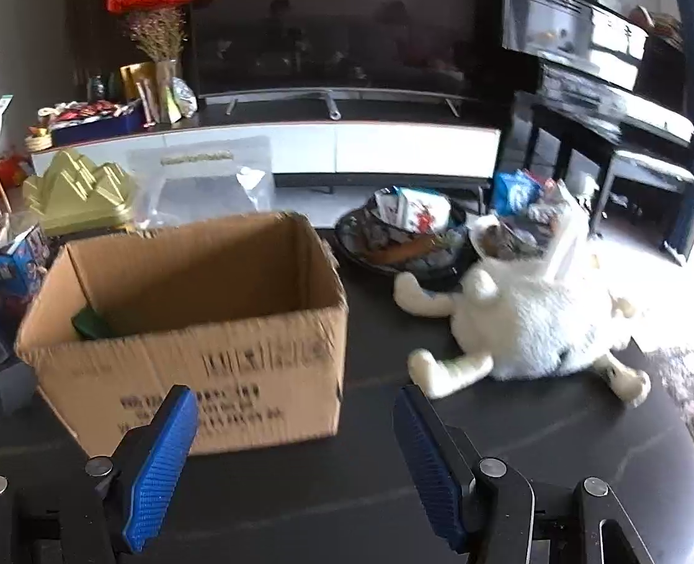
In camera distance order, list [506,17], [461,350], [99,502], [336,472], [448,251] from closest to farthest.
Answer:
1. [99,502]
2. [336,472]
3. [461,350]
4. [448,251]
5. [506,17]

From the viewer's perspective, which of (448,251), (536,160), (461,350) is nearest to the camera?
(461,350)

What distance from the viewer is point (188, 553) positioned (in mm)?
226

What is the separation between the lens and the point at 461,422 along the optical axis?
1.142 feet

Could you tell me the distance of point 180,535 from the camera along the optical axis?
236 millimetres

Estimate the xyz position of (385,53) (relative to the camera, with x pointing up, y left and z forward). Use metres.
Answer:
(0.966, -0.192, 1.417)

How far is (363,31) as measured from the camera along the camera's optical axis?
1.34 metres

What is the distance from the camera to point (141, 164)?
0.44m

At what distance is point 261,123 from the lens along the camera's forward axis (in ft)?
4.17

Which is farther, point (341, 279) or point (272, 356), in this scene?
point (341, 279)

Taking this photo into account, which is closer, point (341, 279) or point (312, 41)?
point (341, 279)

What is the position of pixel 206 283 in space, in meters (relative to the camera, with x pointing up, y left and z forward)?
(-0.002, 0.138, 0.359)

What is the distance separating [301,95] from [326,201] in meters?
0.49

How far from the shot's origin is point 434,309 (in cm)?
45.6

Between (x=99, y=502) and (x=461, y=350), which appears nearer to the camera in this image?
(x=99, y=502)

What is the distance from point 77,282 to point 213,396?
19.5cm

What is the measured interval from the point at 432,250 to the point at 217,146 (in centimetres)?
31.0

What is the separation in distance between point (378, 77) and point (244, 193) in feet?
4.19

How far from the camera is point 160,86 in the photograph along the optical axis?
1.26m

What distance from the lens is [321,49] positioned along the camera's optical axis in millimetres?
1379

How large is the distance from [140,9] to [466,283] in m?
1.49

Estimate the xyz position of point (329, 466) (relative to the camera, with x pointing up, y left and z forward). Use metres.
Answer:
(-0.160, 0.012, 0.305)

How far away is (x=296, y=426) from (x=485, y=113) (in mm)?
1627
